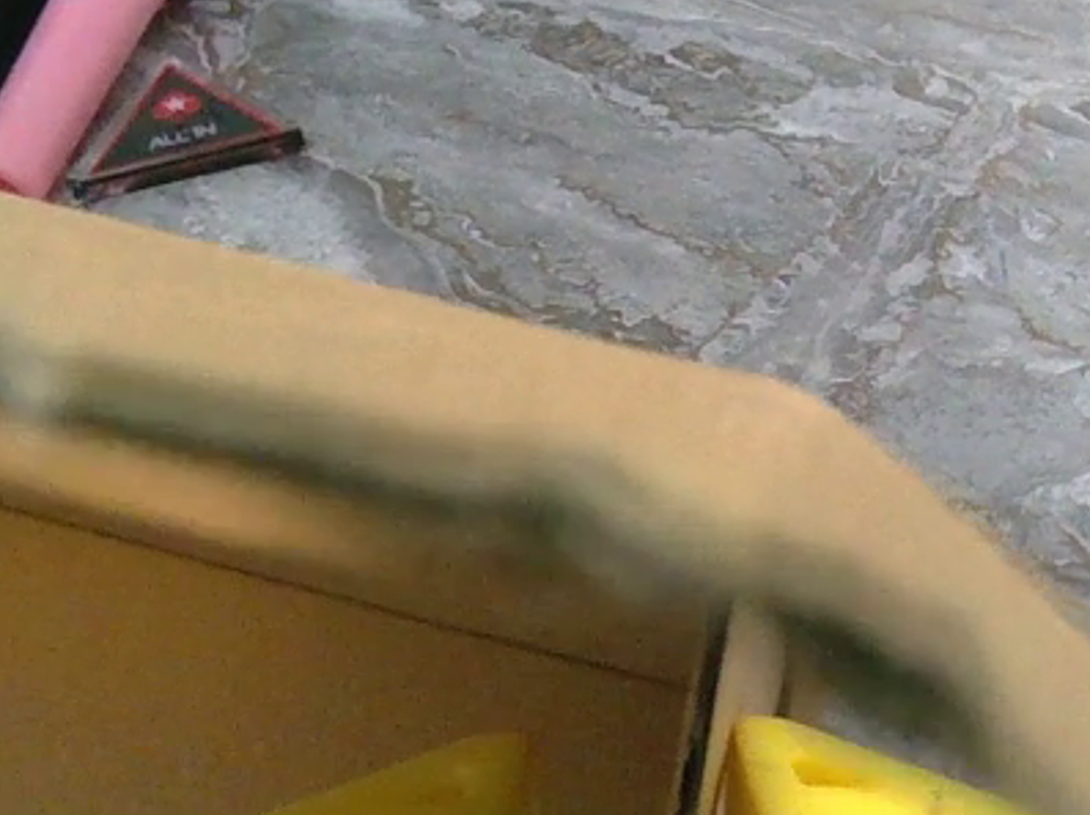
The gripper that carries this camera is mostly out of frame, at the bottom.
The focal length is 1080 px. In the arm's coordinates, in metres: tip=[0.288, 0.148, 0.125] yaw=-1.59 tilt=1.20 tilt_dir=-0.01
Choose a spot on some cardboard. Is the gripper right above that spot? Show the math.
Cardboard: pixel (240, 525)
Where the gripper would land: below the picture
Offset right in the picture ≈ -0.072 m
Offset up in the picture ≈ 0.077 m
Picture right, in the arm's axes = (cos(yaw), sin(yaw)) = (cos(-1.59), sin(-1.59)) = (-0.019, -1.000)
Picture up, in the arm's axes = (-sin(yaw), cos(yaw)) = (1.000, -0.019)
Move = offset right · picture right + offset up · picture up = -0.072 · (-0.019, -1.000) + 0.077 · (1.000, -0.019) = (0.078, 0.071) m
New position = tip + move = (0.288, 0.148) + (0.078, 0.071) = (0.366, 0.219) m
Length of the move = √(0.078² + 0.071²) = 0.105 m
Lined up (within 0.02 m)? 0.105 ≥ 0.02, so no
